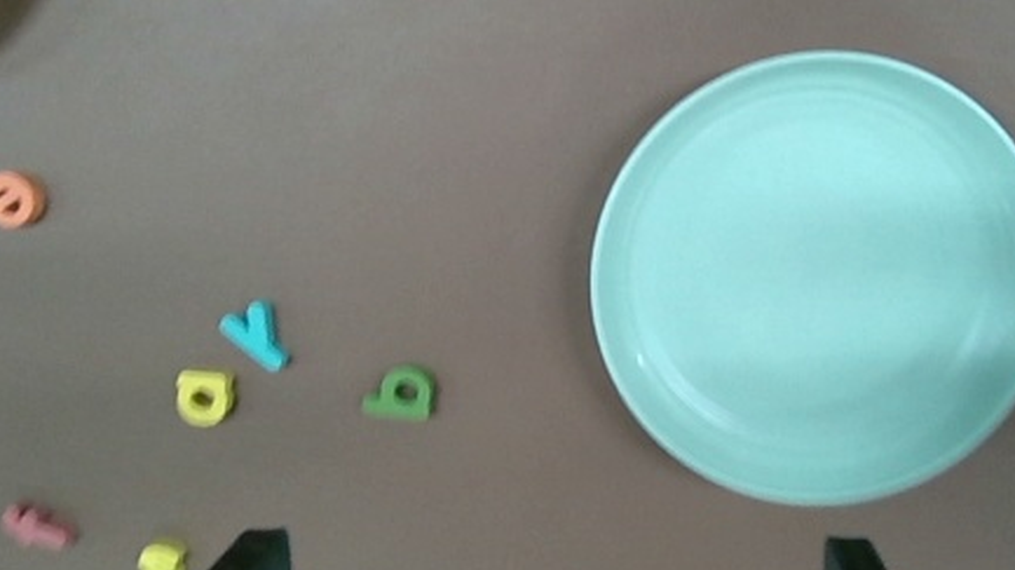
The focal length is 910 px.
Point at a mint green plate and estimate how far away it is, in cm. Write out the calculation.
Position in the image: (823, 252)
Edge pixels: (823, 52), (823, 503)
Size in pixels = 503 - 52 = 451 px
Real size ~ 20.1 cm
Depth = focal length * real size / size in pixels = 910 * 20.1 / 451 = 40.6 cm
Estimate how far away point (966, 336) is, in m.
0.408
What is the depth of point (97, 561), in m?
0.464
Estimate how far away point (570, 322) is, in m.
0.427
